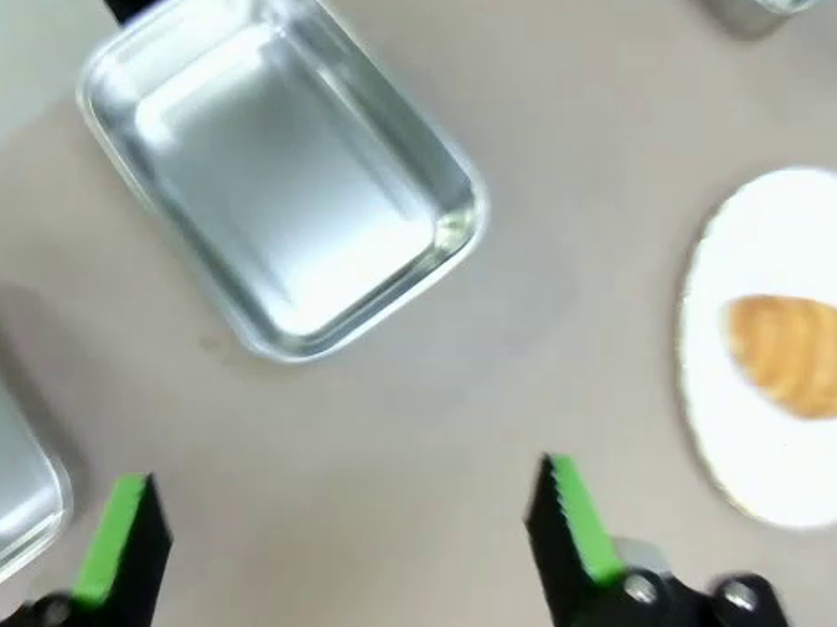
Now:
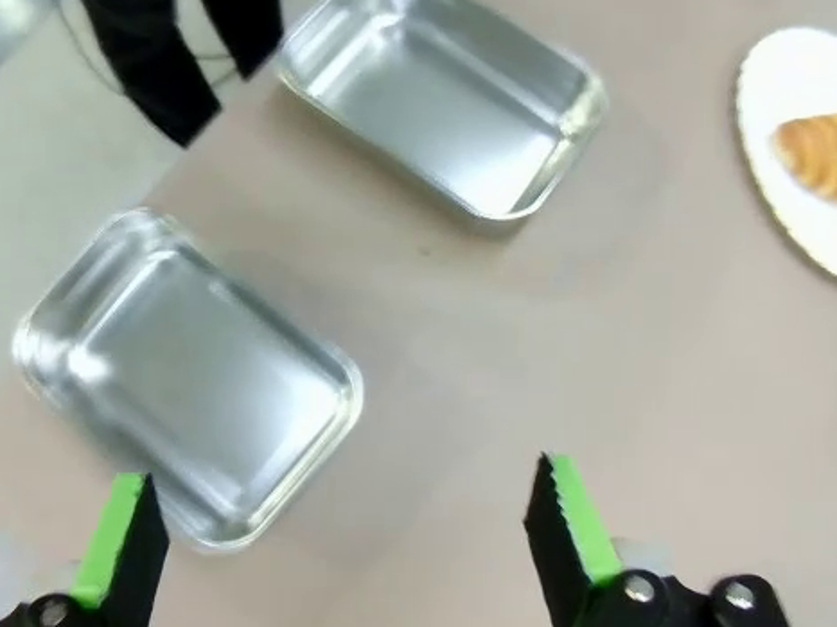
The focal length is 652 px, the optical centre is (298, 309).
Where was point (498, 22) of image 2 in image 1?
[386, 79]
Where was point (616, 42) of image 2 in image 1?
[566, 128]
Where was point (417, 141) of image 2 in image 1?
[249, 203]
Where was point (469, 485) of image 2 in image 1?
[193, 613]
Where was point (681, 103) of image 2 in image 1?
[622, 232]
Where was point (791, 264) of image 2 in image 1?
[685, 474]
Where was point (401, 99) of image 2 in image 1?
[249, 144]
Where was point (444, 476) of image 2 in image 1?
[169, 596]
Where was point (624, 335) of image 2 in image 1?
[426, 508]
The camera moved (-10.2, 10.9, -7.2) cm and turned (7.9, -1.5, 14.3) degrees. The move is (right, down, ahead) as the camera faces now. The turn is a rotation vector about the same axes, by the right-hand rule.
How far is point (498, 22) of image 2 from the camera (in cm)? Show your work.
Match in image 1: (386, 79)
Lens distortion: too large to triangulate
Depth: about 37.9 cm
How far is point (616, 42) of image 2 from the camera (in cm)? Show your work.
Match in image 1: (566, 128)
Lens distortion: too large to triangulate
Depth: about 42.0 cm
